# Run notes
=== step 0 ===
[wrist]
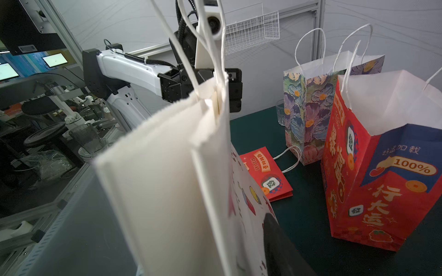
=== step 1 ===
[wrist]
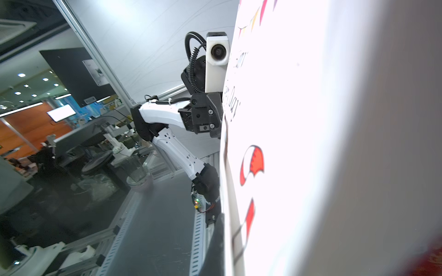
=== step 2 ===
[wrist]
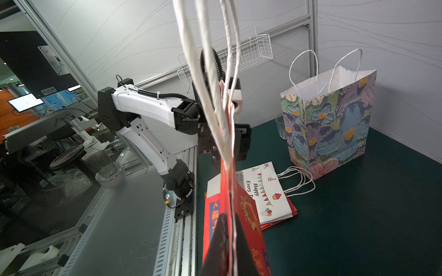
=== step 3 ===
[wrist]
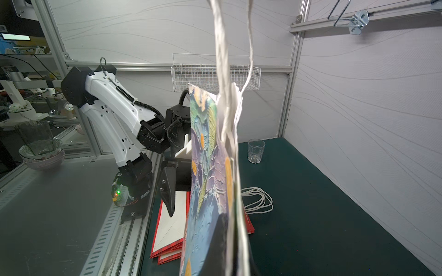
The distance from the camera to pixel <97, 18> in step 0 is 58.5 cm.
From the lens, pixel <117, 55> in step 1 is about 67.2 cm away.
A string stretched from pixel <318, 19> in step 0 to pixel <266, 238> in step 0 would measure 93.4 cm.
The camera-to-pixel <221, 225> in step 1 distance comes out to 8.4 cm.
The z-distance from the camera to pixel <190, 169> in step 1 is 54.2 cm.
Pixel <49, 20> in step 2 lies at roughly 57.3 cm from the camera.
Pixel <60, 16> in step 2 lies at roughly 57.0 cm from the camera.
